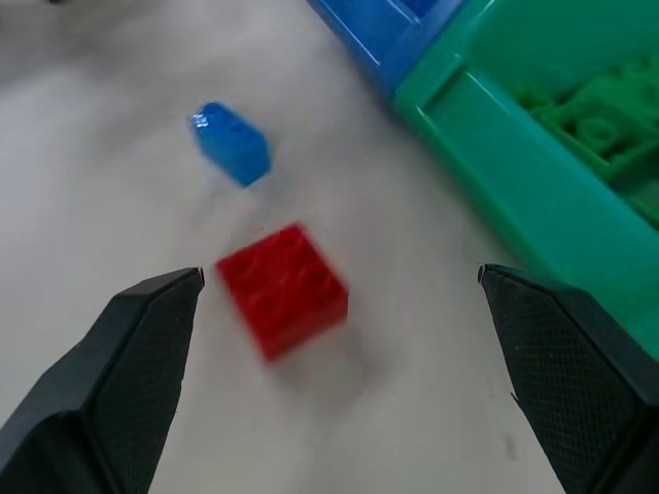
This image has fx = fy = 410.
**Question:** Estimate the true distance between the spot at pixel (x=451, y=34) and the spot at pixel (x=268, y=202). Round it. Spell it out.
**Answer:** four inches

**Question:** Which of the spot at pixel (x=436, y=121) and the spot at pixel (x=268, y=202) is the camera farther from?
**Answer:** the spot at pixel (x=268, y=202)

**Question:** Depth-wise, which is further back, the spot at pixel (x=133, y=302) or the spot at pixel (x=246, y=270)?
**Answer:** the spot at pixel (x=246, y=270)

